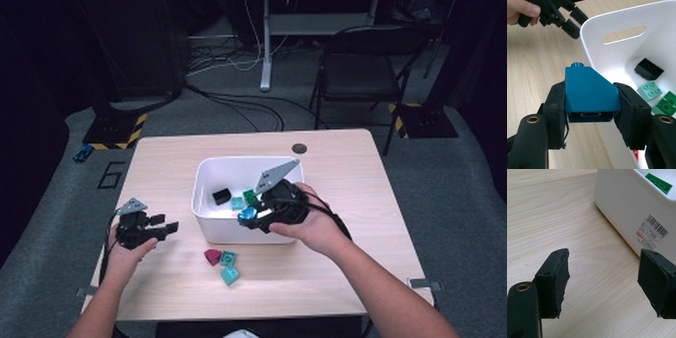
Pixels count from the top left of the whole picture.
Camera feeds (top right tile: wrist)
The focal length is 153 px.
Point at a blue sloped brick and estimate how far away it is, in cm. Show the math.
Position in the image: (589, 94)
Endpoints: (565, 92), (618, 92)
Size in the image = 618 - 565 = 53 px
Real size ~ 3.4 cm
Depth = focal length * real size / size in the image = 153 * 3.4 / 53 = 9.8 cm
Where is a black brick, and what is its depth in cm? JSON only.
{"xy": [648, 69], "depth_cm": 31.0}
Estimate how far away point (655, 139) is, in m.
0.065
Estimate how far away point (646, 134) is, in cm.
7.6
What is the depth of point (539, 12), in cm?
26.7
